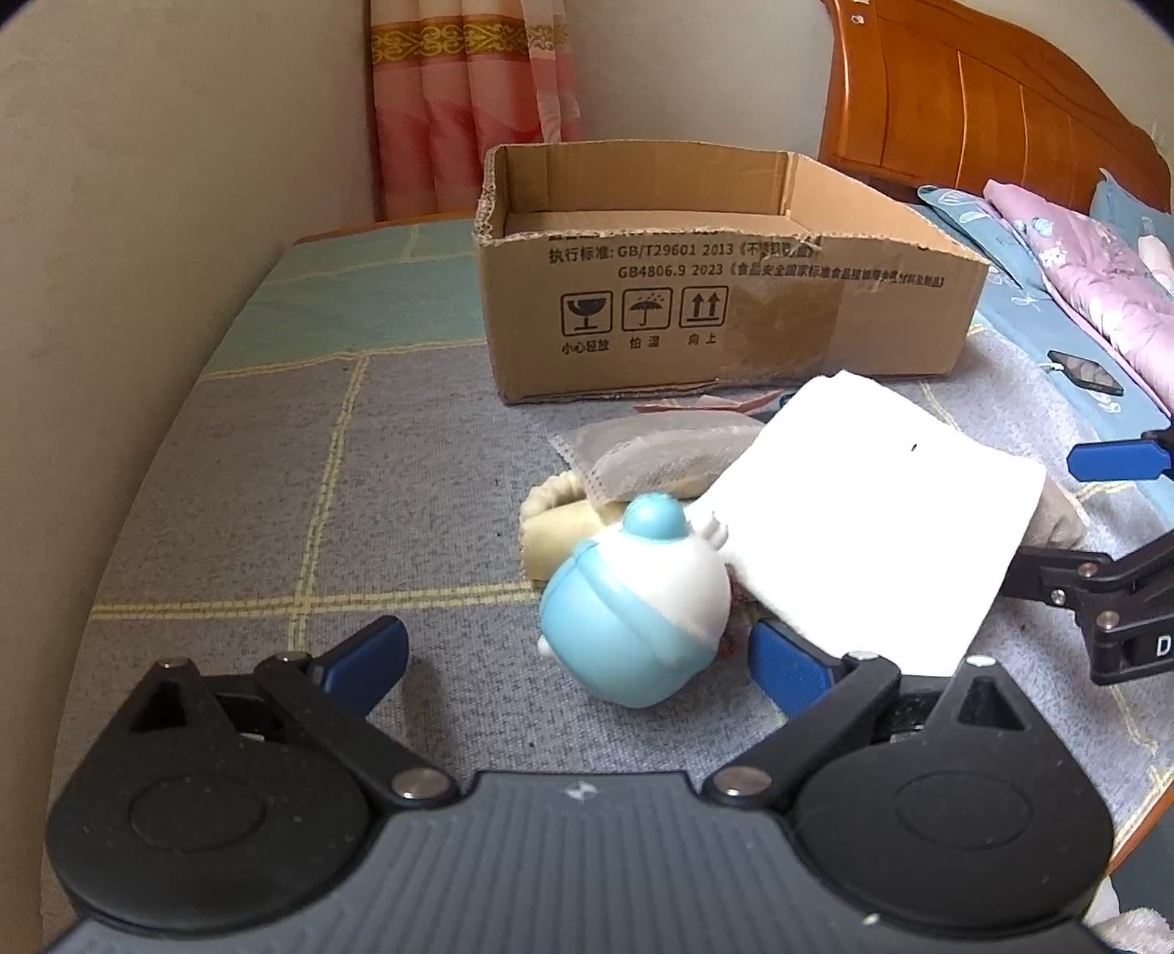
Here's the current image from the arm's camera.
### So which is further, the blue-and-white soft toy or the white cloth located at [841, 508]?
The white cloth

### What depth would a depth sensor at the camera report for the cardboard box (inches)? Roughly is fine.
8 inches

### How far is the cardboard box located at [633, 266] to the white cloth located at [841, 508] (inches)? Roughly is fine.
4 inches

